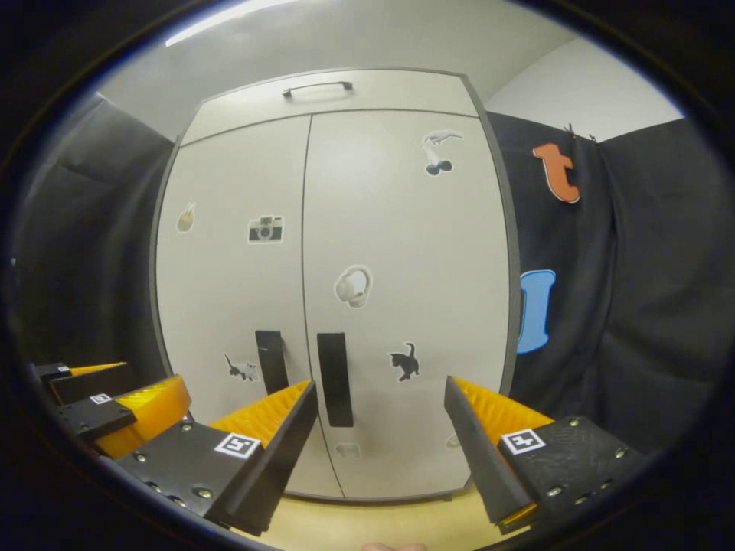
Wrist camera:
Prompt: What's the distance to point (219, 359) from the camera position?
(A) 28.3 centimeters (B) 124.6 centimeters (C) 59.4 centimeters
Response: A

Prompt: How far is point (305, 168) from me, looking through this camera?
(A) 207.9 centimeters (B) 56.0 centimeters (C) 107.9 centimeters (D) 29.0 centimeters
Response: D

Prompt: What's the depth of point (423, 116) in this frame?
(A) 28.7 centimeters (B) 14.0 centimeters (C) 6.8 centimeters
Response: A

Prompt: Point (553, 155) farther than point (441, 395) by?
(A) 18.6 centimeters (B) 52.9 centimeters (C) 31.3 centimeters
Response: C

